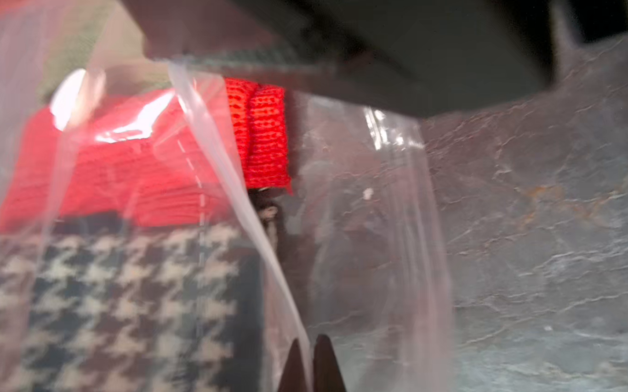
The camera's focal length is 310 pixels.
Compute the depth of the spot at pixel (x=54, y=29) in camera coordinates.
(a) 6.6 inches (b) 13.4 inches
(b)
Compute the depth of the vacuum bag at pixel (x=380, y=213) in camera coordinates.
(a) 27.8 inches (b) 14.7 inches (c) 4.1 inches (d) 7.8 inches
(d)
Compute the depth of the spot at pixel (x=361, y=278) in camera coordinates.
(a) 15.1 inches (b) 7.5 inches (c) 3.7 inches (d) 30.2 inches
(b)
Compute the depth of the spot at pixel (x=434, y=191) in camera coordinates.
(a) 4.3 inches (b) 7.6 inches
(b)
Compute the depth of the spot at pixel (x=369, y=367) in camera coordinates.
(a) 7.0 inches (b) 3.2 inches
(a)
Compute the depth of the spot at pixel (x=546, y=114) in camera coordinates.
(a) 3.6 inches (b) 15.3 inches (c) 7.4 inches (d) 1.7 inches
(c)
